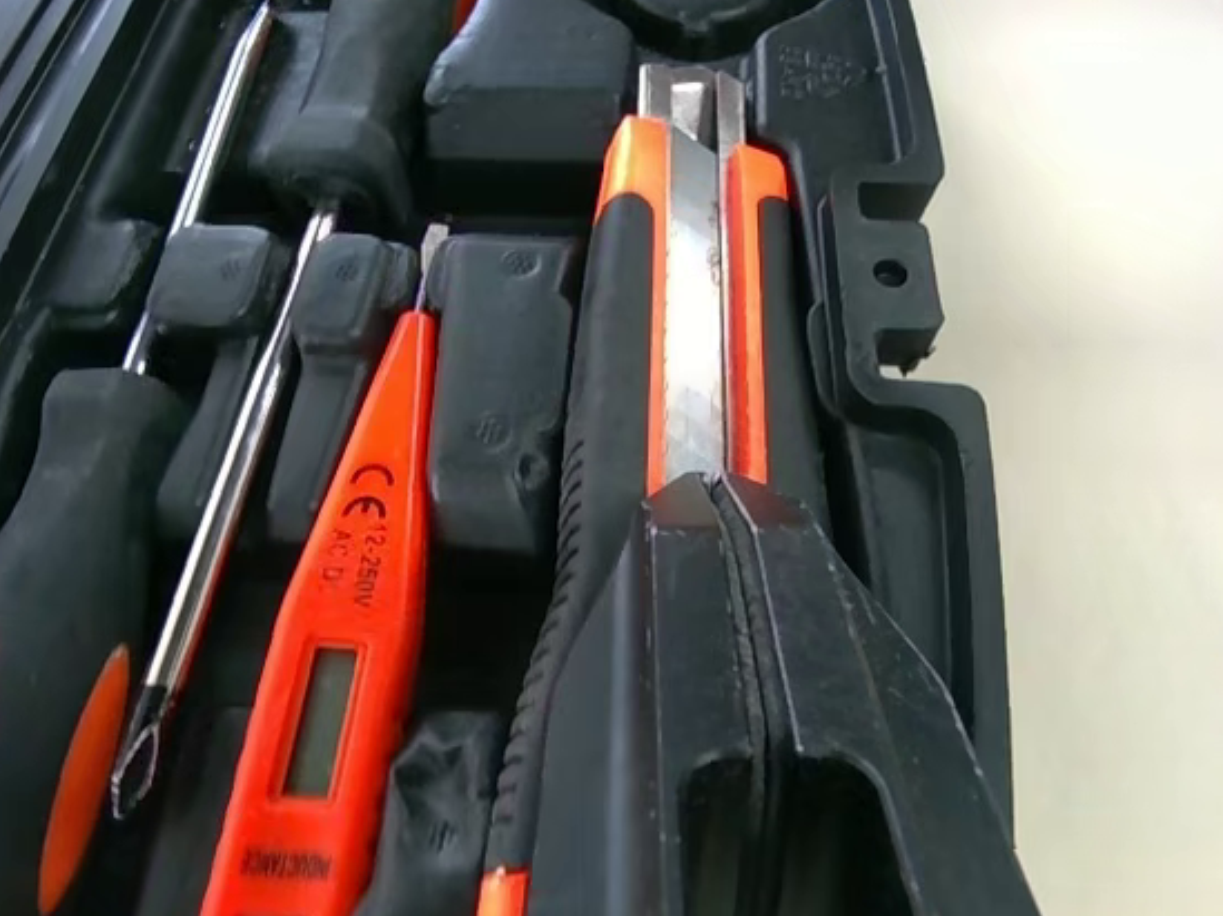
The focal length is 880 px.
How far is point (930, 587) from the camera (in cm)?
10.4
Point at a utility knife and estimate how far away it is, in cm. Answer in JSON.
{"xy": [685, 281], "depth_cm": 12.2}
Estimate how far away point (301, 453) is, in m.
0.12
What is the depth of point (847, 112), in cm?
14.1
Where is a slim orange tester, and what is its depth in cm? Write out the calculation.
Position in the image: (328, 680)
Edge pixels: (273, 643), (414, 679)
Size in pixels = sqrt((414 - 273)**2 + (679 - 643)**2) = 146 px
Physical size ~ 1.7 cm
Depth = focal length * physical size / size in pixels = 880 * 1.7 / 146 = 10.2 cm
